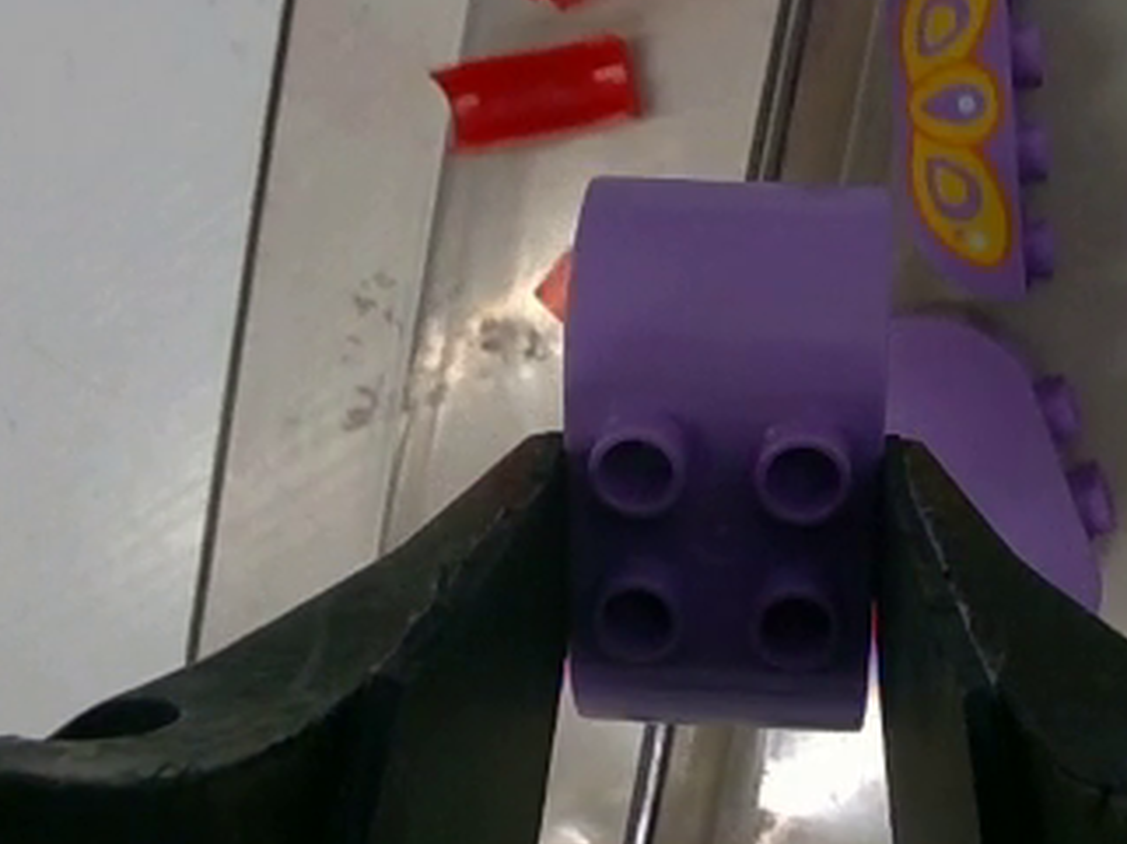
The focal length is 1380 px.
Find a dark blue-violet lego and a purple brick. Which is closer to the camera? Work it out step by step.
Dark blue-violet lego: at (733, 306), depth ~ 13.4 cm
Purple brick: at (967, 47), depth ~ 21.7 cm
Depths: 13.4 < 21.7
Answer: dark blue-violet lego
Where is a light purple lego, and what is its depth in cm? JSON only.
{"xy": [999, 422], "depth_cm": 21.3}
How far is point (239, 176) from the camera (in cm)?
28.0
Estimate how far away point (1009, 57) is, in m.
0.216
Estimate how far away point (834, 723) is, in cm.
13.9
